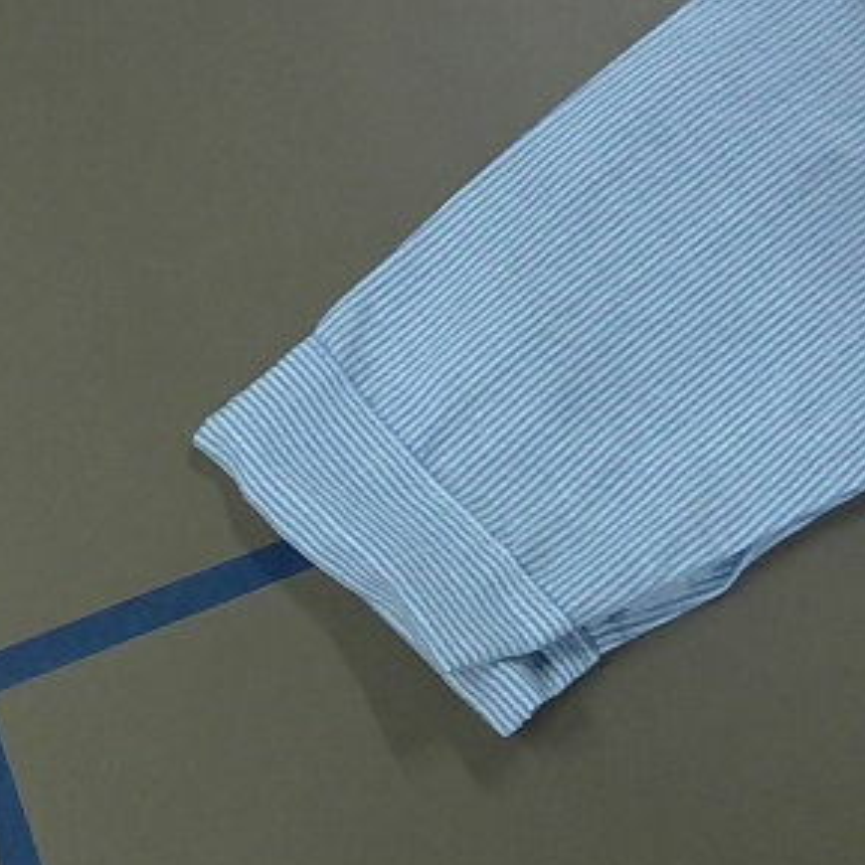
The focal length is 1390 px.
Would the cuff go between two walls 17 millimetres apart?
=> No
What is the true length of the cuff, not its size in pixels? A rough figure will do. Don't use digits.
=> One hundred eleven millimetres
